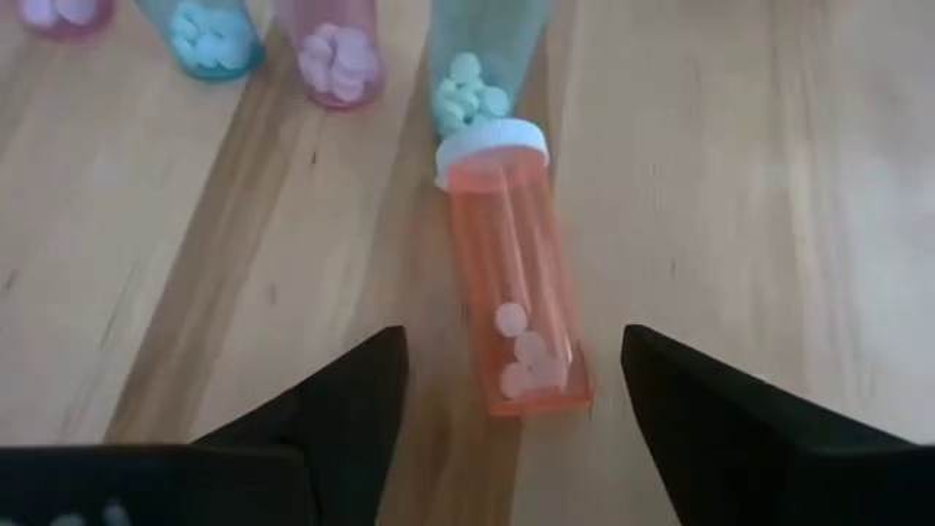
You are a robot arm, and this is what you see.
Input: How far does the TCP still need to travel forward to reach the level of the pink-orange medicine bottle near <520, 292> (millimeters)?
Output: 10 millimetres.
